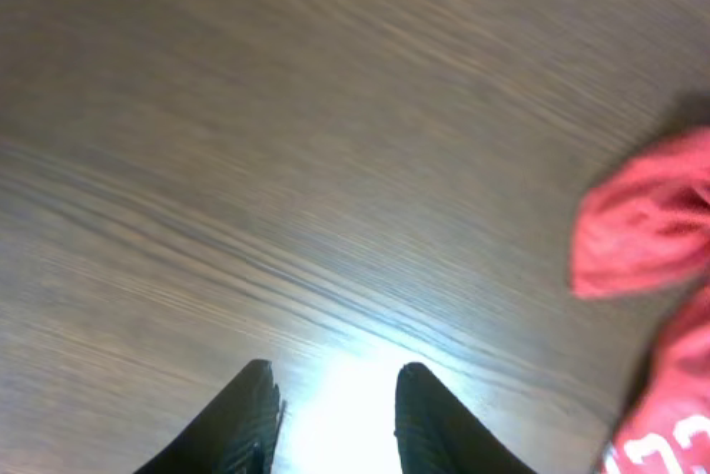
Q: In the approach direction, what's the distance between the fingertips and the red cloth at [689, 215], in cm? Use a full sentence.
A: Depth-wise, along the approach, the red cloth at [689, 215] lies in front of the fingers by 20.6 centimetres.
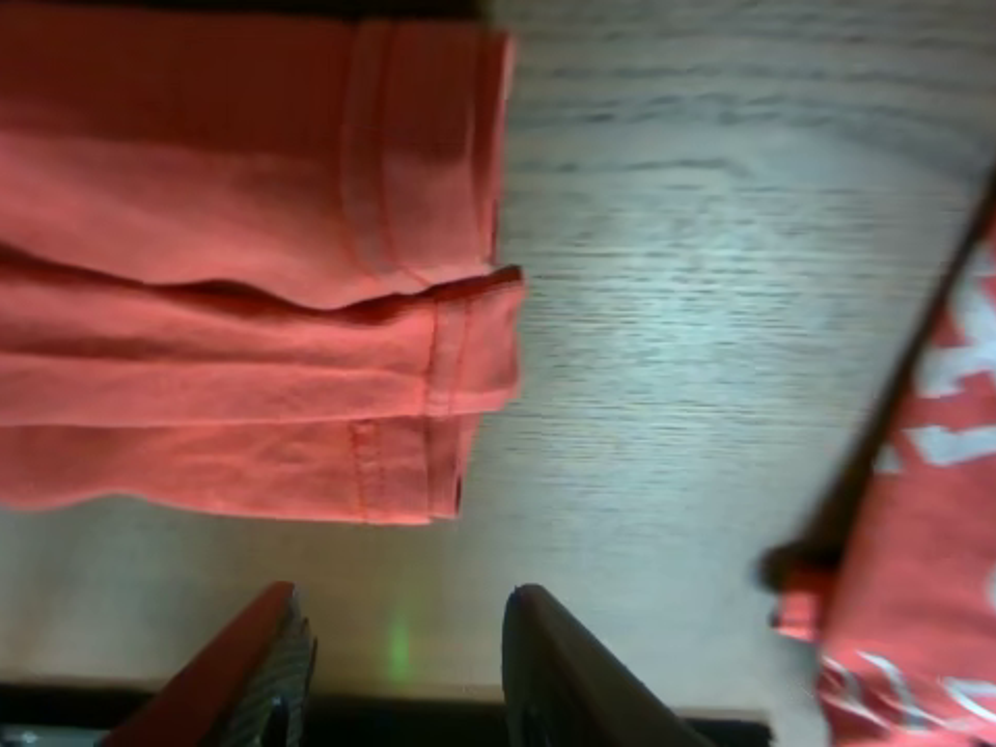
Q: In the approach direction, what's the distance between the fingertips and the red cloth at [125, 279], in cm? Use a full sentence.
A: Depth-wise, along the approach, the red cloth at [125, 279] lies in front of the fingers by 6.2 centimetres.
